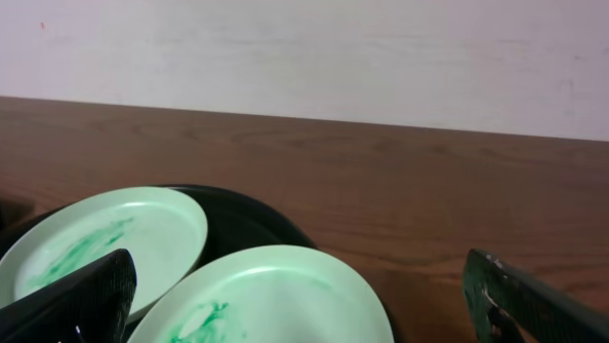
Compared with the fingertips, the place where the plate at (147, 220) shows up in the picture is higher.
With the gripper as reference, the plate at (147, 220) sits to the left.
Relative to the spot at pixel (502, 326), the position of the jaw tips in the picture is higher.
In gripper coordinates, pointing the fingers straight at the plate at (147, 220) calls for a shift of 0.163 m left and 0.144 m down.
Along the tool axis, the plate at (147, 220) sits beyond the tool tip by 0.230 m.
